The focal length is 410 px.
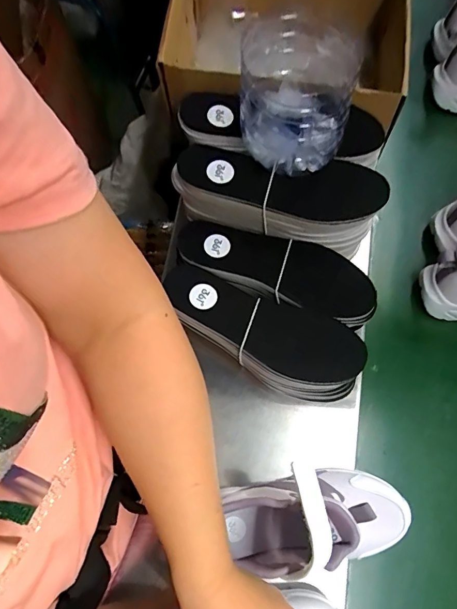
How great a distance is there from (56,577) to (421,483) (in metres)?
0.367

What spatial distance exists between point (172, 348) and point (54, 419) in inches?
3.14

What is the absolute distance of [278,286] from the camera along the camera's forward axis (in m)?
0.431

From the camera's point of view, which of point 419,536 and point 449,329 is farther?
point 449,329

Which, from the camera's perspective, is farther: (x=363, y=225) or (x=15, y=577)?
(x=363, y=225)

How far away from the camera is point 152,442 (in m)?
0.243

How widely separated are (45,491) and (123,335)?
10.2cm

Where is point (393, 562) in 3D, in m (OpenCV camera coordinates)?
(0.170, 0.264, 0.365)

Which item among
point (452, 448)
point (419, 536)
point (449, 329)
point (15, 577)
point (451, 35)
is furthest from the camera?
point (451, 35)

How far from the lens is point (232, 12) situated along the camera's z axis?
63.0 centimetres

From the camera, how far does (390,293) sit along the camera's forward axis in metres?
0.511

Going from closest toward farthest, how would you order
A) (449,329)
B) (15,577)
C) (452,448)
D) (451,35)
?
(15,577)
(452,448)
(449,329)
(451,35)

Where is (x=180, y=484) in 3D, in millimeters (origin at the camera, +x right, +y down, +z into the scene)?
(-29, 111, 241)

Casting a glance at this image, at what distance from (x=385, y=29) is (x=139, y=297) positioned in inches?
21.03

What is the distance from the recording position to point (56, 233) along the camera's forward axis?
20.8 cm

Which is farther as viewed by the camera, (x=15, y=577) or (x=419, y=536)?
(x=419, y=536)

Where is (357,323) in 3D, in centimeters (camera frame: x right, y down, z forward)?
(13.3, 2.2, 41.0)

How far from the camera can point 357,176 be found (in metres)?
0.440

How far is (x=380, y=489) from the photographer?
345mm

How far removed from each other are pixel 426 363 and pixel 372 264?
151 mm

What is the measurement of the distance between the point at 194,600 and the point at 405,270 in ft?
1.452

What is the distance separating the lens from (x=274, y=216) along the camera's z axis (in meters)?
0.437

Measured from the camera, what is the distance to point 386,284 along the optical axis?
20.44 inches
